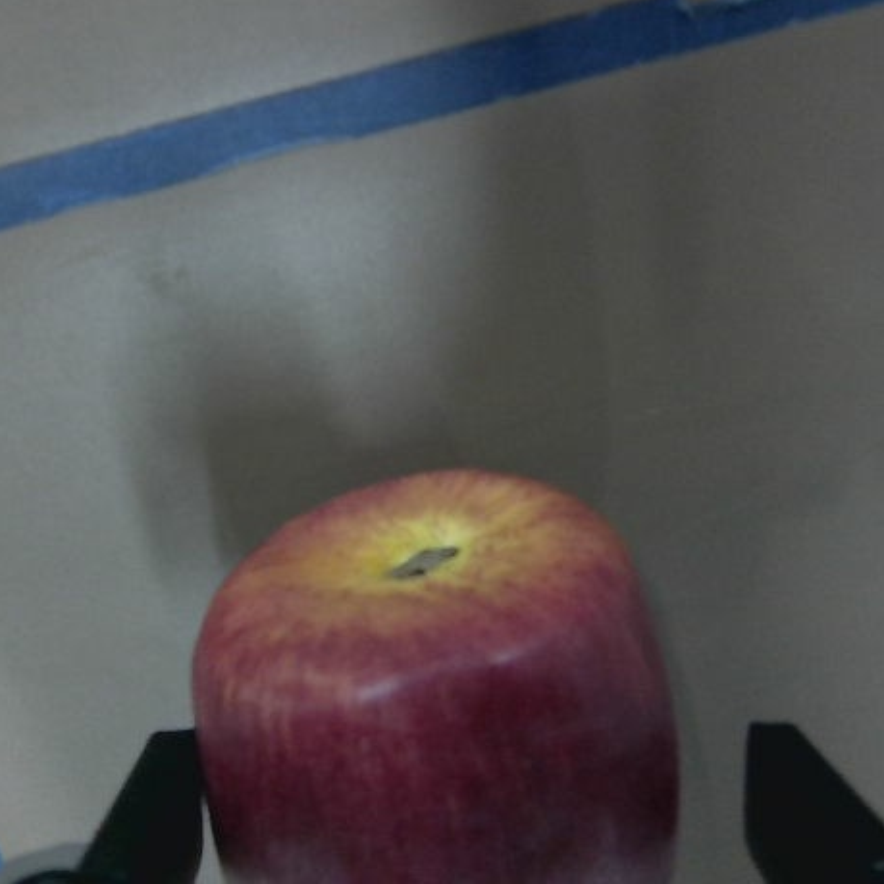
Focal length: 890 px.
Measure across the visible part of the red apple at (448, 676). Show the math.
Actual size: about 6.7 cm
Opposite edges: (193, 676), (665, 676)
Size in pixels = 665 - 193 = 472 px
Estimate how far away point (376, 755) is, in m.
0.11
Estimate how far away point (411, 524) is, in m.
0.13
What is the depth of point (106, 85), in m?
0.14
